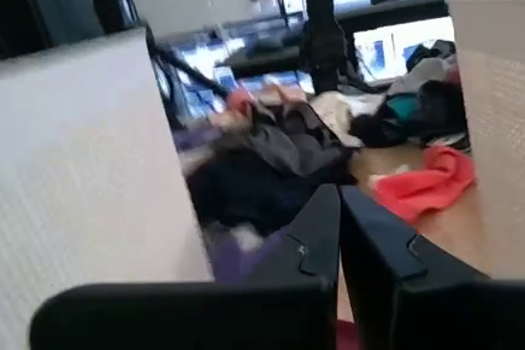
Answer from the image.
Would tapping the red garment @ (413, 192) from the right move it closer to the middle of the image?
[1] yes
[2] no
1
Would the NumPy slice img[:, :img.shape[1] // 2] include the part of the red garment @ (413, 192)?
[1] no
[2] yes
1
